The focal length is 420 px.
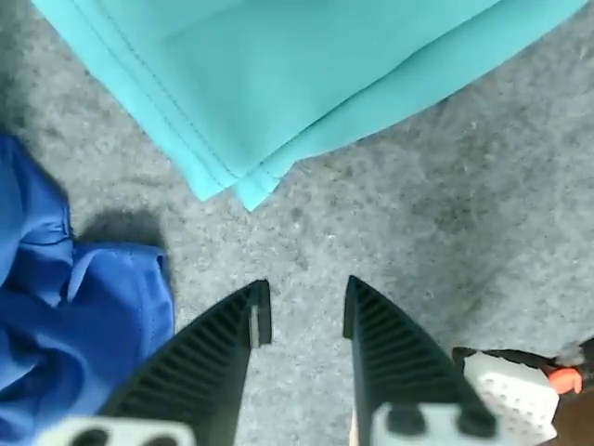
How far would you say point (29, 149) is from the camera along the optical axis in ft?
0.530

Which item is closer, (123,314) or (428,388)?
(428,388)

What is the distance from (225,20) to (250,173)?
0.051 metres

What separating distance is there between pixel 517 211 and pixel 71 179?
0.195 meters

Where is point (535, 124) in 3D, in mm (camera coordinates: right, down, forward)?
(100, -41, 175)

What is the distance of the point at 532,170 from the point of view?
0.609 feet

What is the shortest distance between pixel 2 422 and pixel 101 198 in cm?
9.0

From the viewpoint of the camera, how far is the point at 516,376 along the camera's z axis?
0.231 metres

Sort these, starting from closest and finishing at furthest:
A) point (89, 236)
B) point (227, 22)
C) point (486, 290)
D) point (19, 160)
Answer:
point (227, 22) → point (19, 160) → point (89, 236) → point (486, 290)

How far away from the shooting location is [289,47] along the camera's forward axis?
0.450 feet

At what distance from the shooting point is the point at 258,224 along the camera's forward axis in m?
0.186

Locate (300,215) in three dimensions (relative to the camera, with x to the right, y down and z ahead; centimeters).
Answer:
(0.2, -0.4, 18.6)

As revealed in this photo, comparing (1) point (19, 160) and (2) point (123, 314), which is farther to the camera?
(2) point (123, 314)

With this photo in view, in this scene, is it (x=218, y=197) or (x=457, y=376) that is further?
(x=218, y=197)

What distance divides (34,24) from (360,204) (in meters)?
0.139

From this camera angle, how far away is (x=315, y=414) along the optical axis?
25.1 cm

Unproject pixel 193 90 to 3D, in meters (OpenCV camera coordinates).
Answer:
(-0.034, -0.045, 0.140)

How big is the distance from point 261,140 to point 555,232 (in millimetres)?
153

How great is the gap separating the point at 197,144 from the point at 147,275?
65 mm

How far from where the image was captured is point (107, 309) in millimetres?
186

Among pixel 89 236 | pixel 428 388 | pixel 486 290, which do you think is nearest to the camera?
pixel 428 388

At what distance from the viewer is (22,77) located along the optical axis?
14.9 cm

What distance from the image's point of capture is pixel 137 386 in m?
0.086
